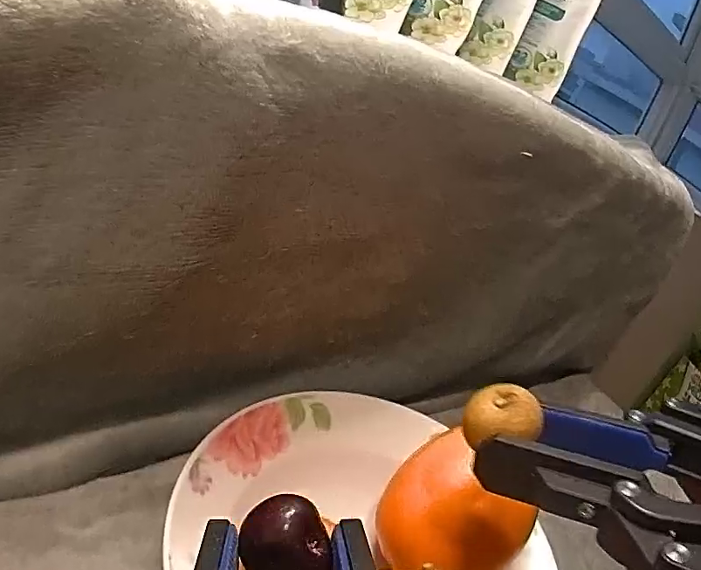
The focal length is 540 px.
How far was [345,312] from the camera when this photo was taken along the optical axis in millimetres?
245

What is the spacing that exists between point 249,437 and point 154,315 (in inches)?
2.91

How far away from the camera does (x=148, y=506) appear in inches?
7.85

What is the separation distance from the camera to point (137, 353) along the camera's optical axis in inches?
7.44

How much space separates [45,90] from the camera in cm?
12.5

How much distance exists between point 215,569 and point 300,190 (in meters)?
0.128

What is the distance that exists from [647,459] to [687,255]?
15.94 inches

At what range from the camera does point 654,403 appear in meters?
0.707

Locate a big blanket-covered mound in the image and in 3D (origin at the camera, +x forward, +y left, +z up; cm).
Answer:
(78, 165), at (13.9, 7.7, 3.8)

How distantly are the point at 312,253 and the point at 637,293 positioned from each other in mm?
327

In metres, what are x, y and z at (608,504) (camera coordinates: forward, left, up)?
(0.123, -0.071, -0.055)

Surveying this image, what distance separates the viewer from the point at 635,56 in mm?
1459

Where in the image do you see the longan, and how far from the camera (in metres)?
[504, 413], 0.159 metres

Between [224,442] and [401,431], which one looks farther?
[401,431]

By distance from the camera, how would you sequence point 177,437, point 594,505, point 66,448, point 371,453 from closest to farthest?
1. point 594,505
2. point 66,448
3. point 177,437
4. point 371,453

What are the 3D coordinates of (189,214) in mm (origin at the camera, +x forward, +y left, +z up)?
(162, 49, 23)

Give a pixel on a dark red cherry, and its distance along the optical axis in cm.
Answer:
[283, 540], 10.4 cm

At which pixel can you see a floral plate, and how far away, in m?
(337, 429), 0.251 m

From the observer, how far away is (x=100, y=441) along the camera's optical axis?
0.208m

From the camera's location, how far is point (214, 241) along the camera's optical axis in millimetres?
173

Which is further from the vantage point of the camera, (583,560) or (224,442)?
(583,560)
